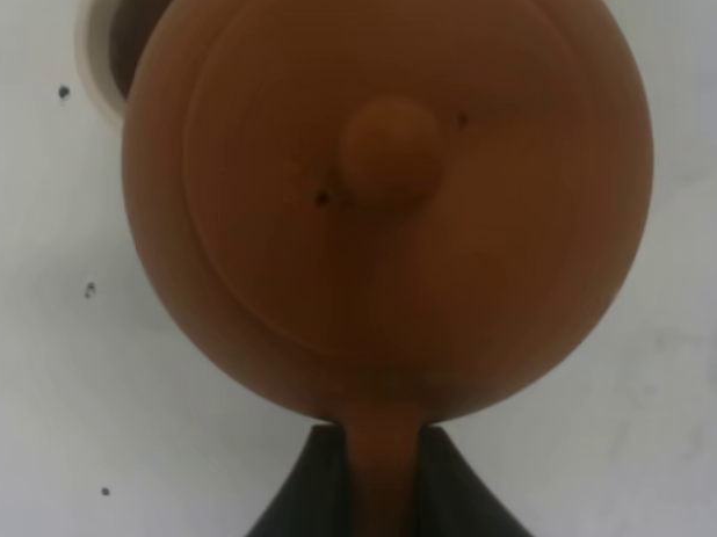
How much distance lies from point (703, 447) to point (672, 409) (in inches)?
0.62

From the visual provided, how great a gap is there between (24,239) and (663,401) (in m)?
0.216

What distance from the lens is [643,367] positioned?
8.70 inches

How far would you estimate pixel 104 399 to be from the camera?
0.827ft

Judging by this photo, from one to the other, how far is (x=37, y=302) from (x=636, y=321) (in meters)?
0.199

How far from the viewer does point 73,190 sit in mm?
236

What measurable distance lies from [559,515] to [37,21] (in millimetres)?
233

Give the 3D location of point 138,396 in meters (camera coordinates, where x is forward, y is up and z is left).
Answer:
(0.250, -0.045, 0.077)

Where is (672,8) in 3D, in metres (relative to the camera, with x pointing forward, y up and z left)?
(0.193, 0.070, -0.085)

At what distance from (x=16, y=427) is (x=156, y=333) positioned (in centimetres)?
6.8

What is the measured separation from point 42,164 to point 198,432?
10.5cm

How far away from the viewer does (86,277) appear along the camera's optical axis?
242 millimetres

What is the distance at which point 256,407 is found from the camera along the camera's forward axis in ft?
0.803

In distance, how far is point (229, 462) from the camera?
9.90 inches

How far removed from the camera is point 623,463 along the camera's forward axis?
23.0 cm

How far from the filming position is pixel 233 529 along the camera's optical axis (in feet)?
0.840

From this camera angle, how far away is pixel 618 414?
0.226 metres

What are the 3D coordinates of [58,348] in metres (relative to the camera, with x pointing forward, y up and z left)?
(0.250, -0.028, 0.106)

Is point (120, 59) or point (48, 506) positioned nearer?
point (120, 59)
